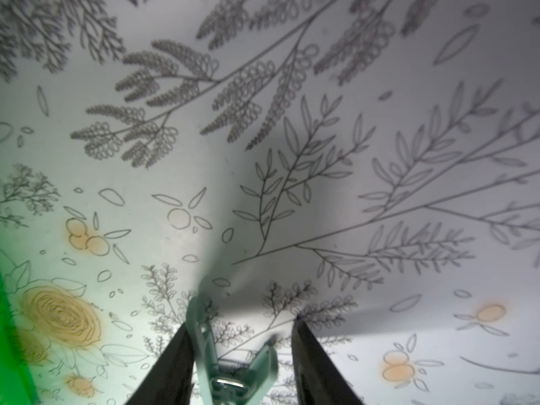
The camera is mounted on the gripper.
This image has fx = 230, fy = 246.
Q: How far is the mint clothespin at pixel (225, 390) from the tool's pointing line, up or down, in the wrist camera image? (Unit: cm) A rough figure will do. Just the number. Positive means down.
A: 4
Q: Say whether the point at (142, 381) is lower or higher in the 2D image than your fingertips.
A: lower
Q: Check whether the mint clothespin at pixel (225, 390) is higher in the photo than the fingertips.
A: no
